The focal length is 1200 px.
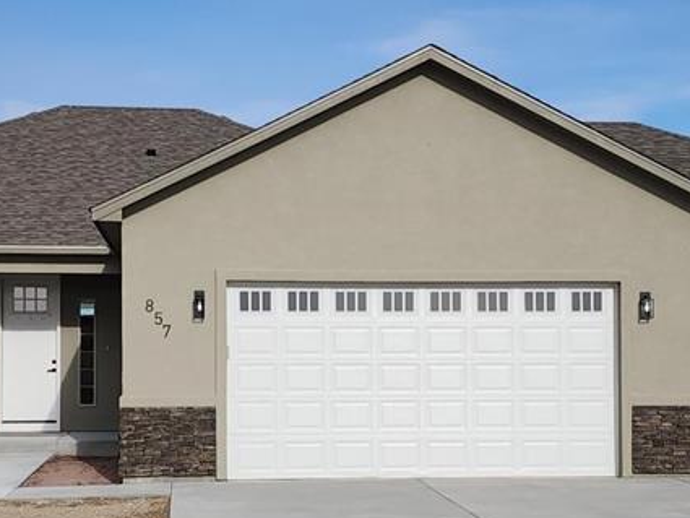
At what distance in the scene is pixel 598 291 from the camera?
1593cm

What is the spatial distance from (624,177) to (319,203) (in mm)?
4069

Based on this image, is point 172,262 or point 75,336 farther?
point 75,336

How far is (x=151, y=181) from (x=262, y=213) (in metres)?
1.46

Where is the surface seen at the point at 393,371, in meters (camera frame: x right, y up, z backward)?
(0.63, -1.44, -15.51)

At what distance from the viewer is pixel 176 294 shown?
49.8ft

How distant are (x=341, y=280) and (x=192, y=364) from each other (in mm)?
2167

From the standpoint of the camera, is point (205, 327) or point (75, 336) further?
point (75, 336)

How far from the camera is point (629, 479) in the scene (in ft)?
51.0

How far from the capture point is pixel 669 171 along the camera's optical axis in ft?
51.5

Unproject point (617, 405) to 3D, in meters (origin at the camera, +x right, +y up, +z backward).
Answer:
(3.57, -1.91, -15.85)

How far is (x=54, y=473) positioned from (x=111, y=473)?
0.78m

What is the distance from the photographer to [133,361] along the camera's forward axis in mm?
15052

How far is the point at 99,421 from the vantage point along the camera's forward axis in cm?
2037

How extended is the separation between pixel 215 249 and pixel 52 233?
4845 mm

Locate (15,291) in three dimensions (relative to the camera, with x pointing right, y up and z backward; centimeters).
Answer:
(-556, -54, -2024)

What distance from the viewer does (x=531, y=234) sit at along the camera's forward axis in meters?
15.7

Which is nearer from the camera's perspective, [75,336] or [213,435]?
[213,435]

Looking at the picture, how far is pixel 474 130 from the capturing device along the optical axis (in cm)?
1564

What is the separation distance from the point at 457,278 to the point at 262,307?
2.53m

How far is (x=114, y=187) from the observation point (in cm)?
2147
